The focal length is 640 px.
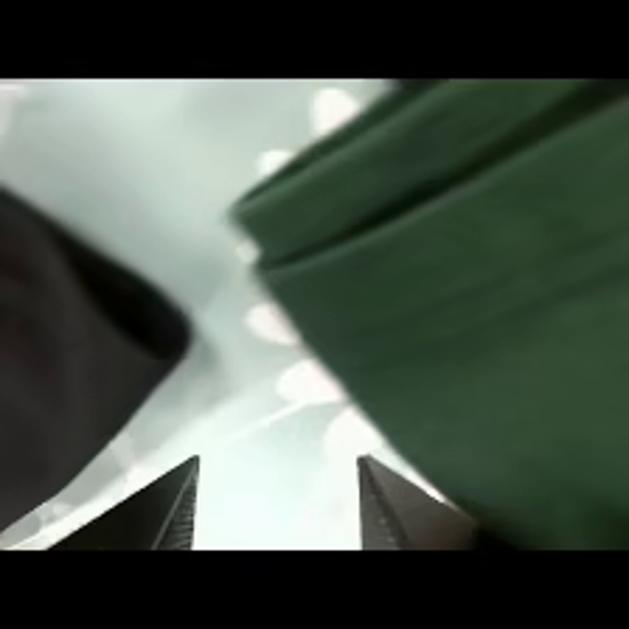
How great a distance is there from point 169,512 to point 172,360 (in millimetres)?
70

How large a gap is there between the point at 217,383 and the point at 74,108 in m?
0.092

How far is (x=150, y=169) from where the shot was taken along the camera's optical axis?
17.9 centimetres

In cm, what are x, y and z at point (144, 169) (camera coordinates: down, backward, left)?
(-5.0, -18.0, 3.6)

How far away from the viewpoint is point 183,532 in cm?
17.2

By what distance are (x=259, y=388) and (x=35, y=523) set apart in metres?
0.164

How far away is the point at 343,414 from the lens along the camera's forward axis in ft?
0.638

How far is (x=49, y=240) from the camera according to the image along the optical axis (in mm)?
205

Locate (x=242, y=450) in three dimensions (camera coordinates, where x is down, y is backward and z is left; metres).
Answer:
(0.035, -0.221, 0.010)

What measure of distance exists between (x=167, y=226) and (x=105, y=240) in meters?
0.025

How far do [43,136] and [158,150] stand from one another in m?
0.039

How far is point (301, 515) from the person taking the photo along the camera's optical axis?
22.4cm

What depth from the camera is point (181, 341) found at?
0.677ft

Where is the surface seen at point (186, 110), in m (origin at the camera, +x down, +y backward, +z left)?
(-0.062, -0.166, 0.022)

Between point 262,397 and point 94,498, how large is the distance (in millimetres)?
111

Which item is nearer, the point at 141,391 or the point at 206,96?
the point at 206,96

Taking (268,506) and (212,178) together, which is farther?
(268,506)

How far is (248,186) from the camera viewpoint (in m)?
0.168

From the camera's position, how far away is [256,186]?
16.7 cm

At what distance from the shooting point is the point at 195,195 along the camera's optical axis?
0.176 meters
